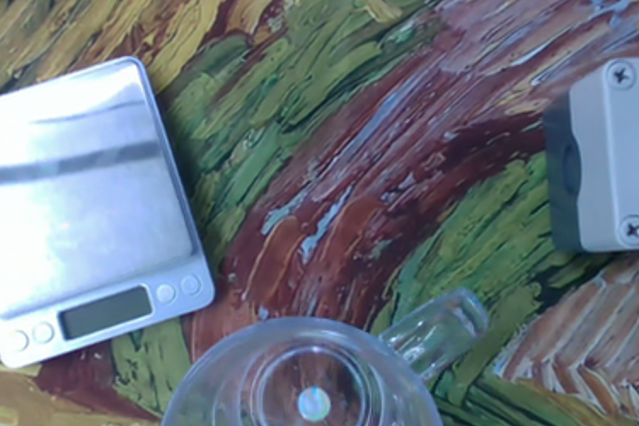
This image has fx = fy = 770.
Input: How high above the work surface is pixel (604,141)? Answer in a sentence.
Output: It's 80 mm up.
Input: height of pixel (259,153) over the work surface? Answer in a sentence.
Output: Its height is 0 mm.
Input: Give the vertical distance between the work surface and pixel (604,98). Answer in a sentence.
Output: It's 82 mm up.
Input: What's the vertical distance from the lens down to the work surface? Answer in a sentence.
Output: It's 377 mm up.
